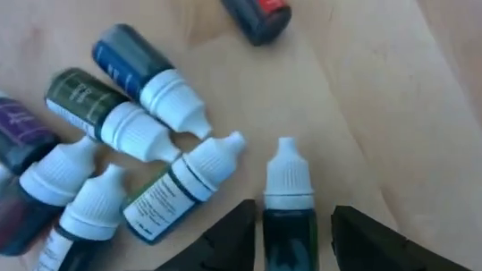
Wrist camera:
**If the image is given a quarter turn counterclockwise, would the red-capped food coloring bottle near (x=261, y=16) end up above or below the blue-labelled bottle near (x=138, y=67)?**
above

**Reading the photo row by row from the top, which of the red-capped food coloring bottle near (x=261, y=16) or the blue-labelled bottle near (x=138, y=67) would you reach first?**
the red-capped food coloring bottle

**Passing an item from the spot of the blue-labelled bottle near (x=138, y=67) to the spot of the red-capped food coloring bottle near (x=261, y=16), which image direction does it move: right or left?**
right

